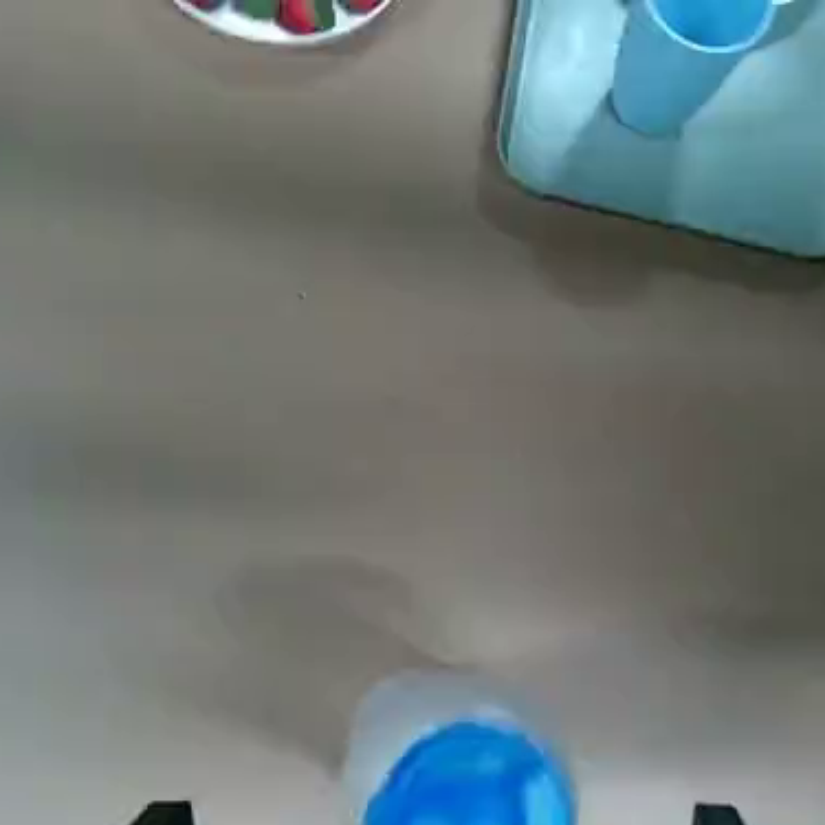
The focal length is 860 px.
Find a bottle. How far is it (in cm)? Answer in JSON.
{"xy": [458, 793], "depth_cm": 26.3}
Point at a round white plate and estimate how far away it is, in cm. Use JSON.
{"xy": [267, 34], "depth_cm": 53.9}
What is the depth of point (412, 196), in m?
0.55
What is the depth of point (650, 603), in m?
0.54
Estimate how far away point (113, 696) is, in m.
0.48
